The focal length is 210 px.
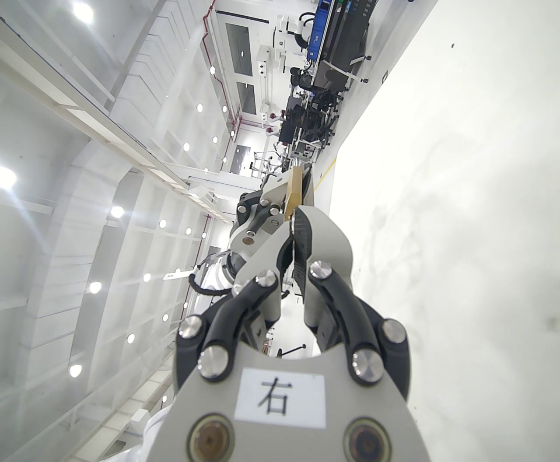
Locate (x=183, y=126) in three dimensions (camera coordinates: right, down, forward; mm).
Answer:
(-2343, -2113, 4639)

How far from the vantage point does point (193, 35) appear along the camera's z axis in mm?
4168

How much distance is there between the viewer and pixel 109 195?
3.23 m

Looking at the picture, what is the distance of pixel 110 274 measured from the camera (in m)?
3.40

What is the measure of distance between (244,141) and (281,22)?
305.5 cm

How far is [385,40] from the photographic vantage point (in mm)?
2347

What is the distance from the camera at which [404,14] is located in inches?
76.39

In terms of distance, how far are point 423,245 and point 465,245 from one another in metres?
0.04

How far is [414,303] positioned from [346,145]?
0.41 meters

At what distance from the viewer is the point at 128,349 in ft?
13.11

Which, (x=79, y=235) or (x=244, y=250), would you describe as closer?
(x=244, y=250)

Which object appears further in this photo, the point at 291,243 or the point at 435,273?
the point at 435,273

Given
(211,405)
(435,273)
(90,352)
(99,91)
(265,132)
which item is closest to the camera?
(211,405)

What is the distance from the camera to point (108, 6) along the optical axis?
2.56 metres

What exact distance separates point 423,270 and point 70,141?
13.351ft

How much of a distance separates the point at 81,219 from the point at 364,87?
438.9 cm

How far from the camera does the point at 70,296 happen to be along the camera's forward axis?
2809mm

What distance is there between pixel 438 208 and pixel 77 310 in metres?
4.54

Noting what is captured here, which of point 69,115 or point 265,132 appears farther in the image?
point 265,132

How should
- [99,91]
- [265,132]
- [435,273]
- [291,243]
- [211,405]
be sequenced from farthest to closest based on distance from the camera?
1. [265,132]
2. [99,91]
3. [435,273]
4. [291,243]
5. [211,405]

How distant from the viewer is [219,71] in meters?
5.35

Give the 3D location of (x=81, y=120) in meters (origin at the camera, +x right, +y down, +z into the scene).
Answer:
(-2.654, -1.280, 2.477)

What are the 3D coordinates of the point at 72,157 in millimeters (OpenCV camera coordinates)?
(-2976, -867, 2668)
